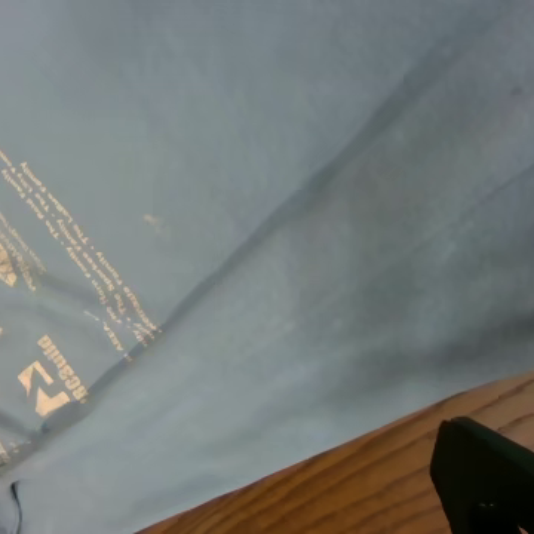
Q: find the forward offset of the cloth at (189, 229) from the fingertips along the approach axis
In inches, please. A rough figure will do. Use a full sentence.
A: Looking down the gripper's axis, the fingertips are behind the cloth at (189, 229) by 6 in.
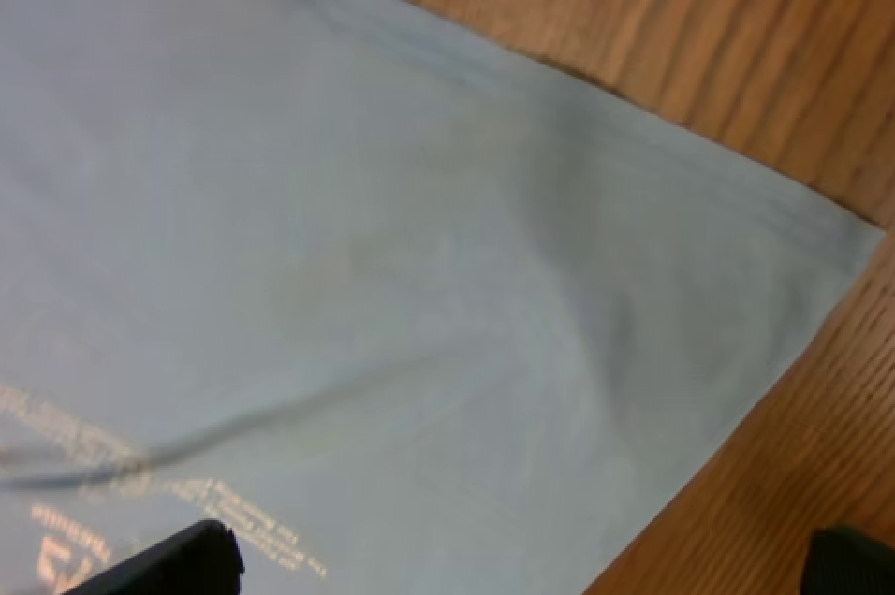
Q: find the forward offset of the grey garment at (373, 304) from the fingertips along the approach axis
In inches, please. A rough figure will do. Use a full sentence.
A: Looking down the gripper's axis, the fingertips are behind the grey garment at (373, 304) by 6 in.
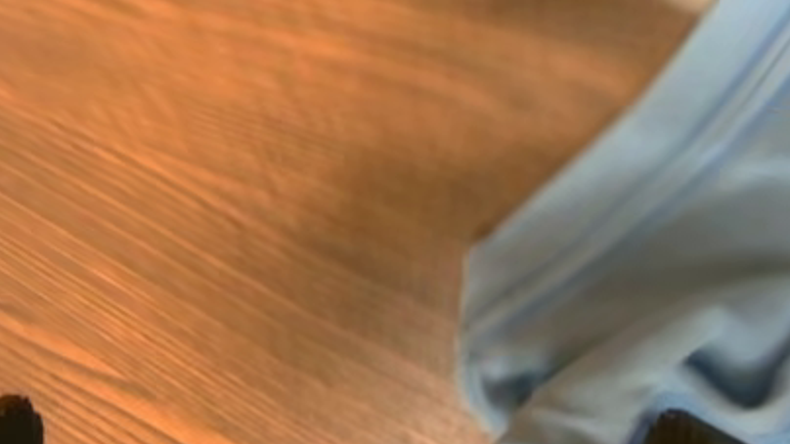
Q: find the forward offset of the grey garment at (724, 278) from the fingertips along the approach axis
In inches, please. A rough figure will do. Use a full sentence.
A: Looking down the gripper's axis, the fingertips are behind the grey garment at (724, 278) by 2 in.
